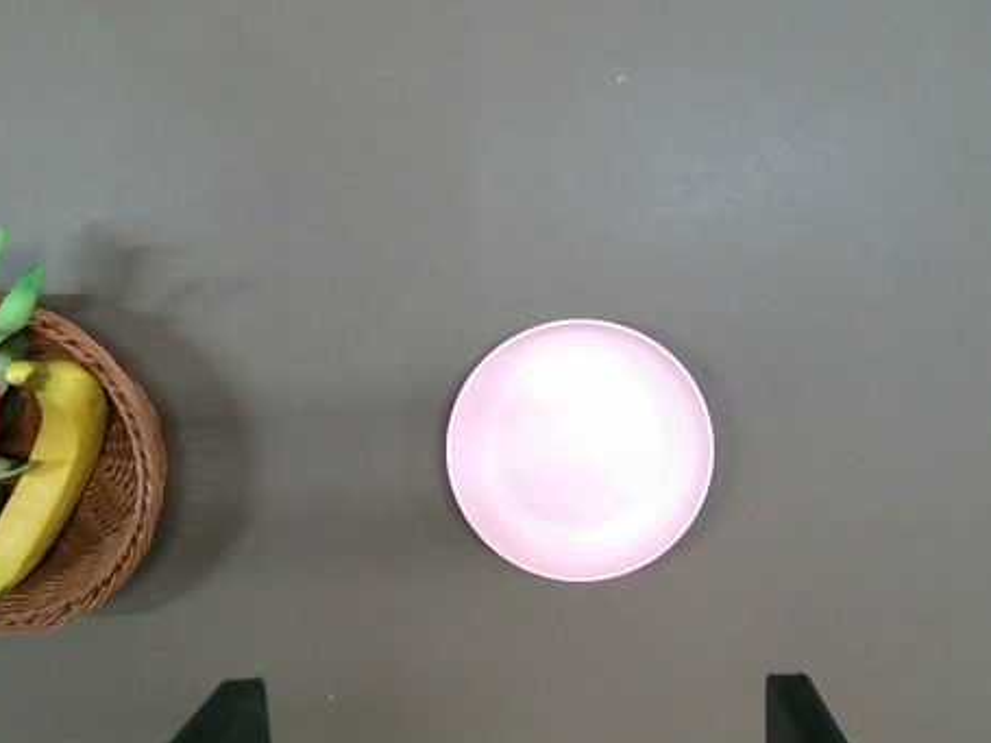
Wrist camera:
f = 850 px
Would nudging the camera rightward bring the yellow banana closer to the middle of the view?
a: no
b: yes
a
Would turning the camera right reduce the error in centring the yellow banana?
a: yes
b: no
b
